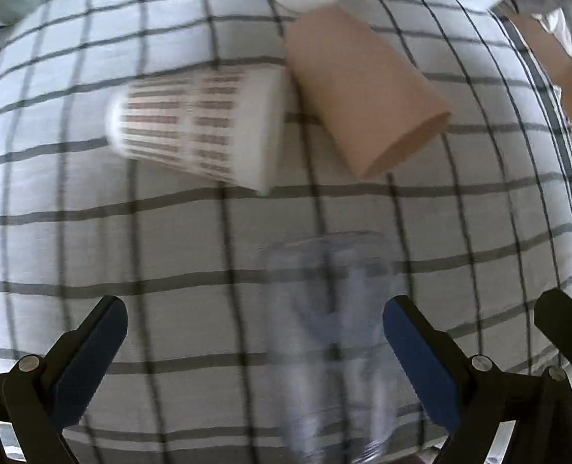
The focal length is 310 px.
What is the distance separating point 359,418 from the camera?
0.597 feet

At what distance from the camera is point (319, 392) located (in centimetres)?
18.3

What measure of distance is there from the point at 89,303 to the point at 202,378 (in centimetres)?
9.0

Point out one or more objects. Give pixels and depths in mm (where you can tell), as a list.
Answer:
- pink cup [361,88]: 151 mm
- patterned white cup [197,128]: 141 mm
- clear plastic cup [335,347]
- checked cloth [30,220]: 175 mm

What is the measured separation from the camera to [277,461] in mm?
172

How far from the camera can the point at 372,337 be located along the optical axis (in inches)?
7.53

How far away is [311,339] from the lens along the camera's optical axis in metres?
0.187

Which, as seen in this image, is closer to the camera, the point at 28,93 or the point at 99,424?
the point at 99,424

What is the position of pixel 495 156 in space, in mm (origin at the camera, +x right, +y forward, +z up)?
(187, 225, 62)

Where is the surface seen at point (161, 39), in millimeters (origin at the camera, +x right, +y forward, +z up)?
(-100, 208, 159)

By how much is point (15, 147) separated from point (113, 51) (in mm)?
119

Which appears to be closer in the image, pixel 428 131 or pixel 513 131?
pixel 428 131

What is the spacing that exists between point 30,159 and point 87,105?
2.53 inches

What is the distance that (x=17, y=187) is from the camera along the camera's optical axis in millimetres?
176

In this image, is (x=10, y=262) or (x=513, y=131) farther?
(x=513, y=131)

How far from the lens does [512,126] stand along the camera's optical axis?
0.235 meters

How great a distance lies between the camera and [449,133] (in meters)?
0.223

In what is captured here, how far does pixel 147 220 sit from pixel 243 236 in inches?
2.48
